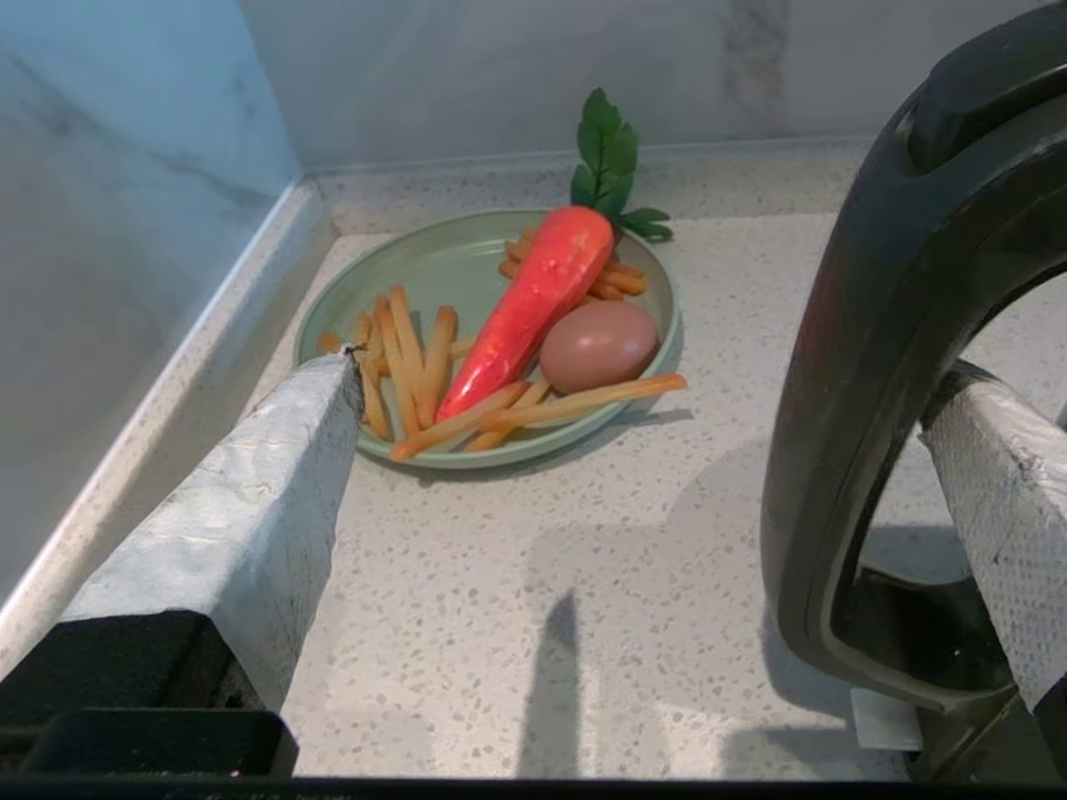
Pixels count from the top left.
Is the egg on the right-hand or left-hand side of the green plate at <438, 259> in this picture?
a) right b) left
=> a
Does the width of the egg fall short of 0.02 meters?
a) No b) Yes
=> a
